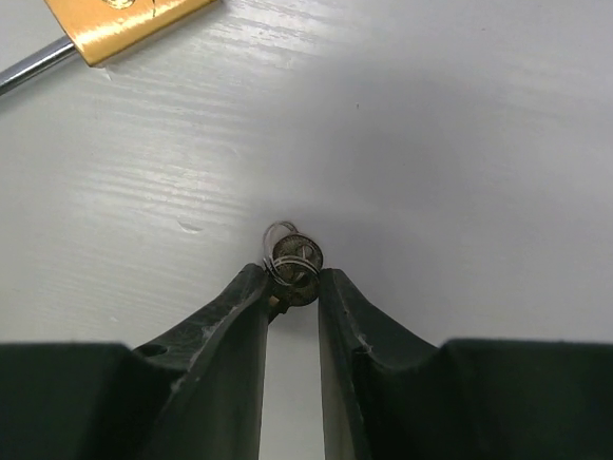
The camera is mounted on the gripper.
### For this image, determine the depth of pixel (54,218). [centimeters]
15.1 centimeters.

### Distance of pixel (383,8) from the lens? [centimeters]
13.1 centimeters.

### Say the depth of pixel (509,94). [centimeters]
14.0 centimeters.

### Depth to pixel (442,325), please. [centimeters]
16.8 centimeters.

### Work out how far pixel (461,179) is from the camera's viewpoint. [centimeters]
14.9 centimeters.

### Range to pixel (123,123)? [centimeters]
14.1 centimeters.

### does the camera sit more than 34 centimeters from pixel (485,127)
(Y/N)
N.

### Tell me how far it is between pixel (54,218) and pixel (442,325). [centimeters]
15.6 centimeters.

